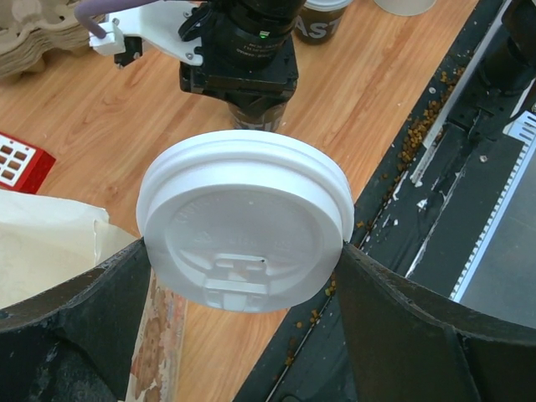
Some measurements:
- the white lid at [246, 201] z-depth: 4.8 in.
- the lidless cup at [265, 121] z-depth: 16.0 in.
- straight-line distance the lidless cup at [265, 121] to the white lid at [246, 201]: 11.9 in.
